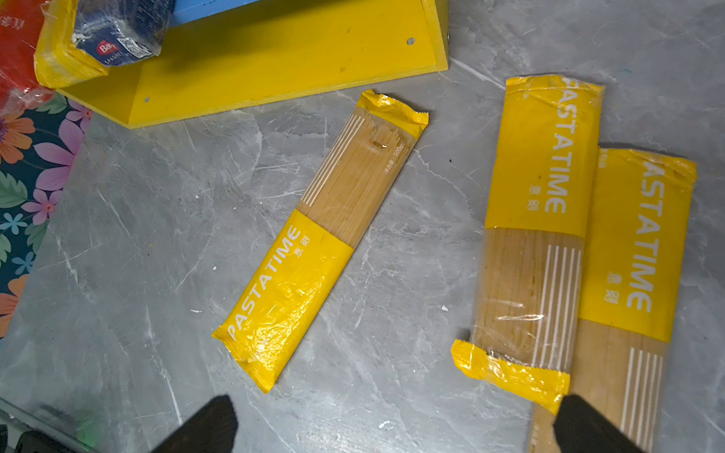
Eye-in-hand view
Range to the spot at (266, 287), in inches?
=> The spot at (266, 287) lies at roughly 14.2 in from the camera.
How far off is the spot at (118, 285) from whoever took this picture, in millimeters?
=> The camera sees the spot at (118, 285) at a depth of 488 mm.
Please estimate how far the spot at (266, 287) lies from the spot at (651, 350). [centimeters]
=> From the spot at (266, 287) to the spot at (651, 350) it is 34.0 cm.
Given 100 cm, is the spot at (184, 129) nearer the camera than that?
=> yes
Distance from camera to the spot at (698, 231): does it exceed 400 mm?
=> no
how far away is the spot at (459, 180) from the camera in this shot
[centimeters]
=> The spot at (459, 180) sits 33.2 cm from the camera.
